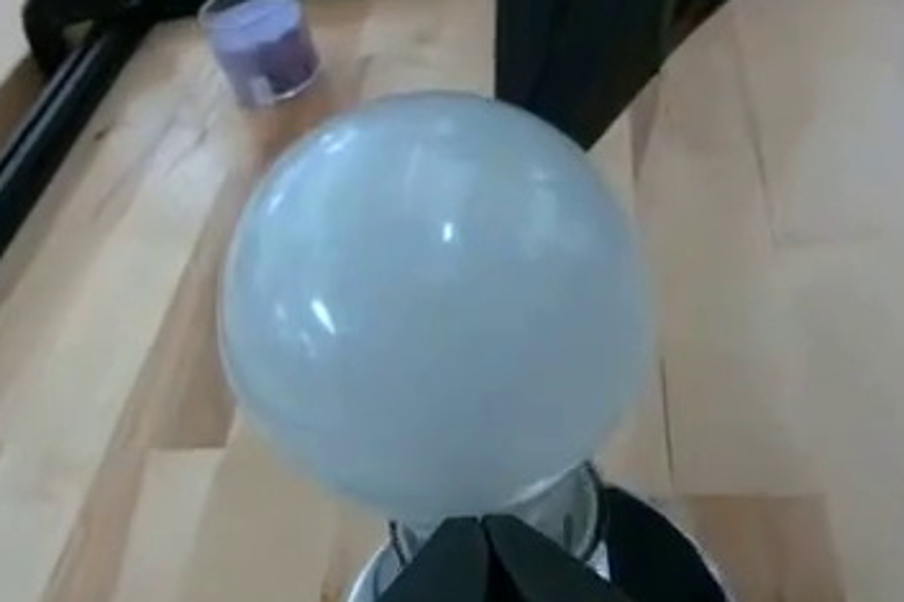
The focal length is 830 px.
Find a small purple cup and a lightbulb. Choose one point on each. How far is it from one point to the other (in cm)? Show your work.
Small purple cup: pixel (262, 39), depth ≈ 39.8 cm
Lightbulb: pixel (434, 301), depth ≈ 10.8 cm
Gap across the image ≈ 17.8 cm
Depth gap = 39.8 − 10.8 = 29.0 cm
Total distance = √(gap across the image² + depth gap²) = √(17.8² + 29.0²) = 34.0 cm
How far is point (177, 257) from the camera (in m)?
0.35
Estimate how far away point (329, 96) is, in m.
0.41
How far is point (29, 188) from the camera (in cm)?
40.5
